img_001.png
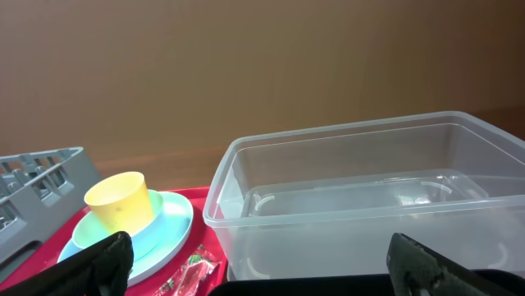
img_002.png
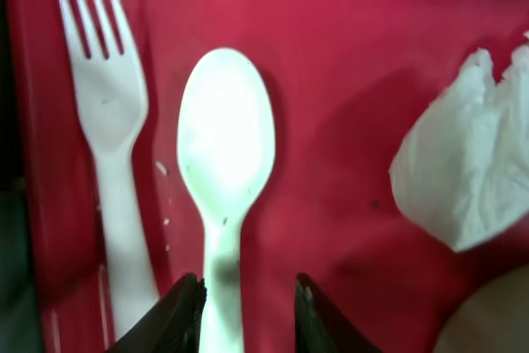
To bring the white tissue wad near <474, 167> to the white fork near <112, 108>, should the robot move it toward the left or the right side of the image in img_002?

Left

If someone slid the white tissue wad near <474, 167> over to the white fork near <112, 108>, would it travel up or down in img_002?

Up

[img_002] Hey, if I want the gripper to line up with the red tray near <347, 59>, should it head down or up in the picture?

Up

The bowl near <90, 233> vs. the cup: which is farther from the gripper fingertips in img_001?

The bowl

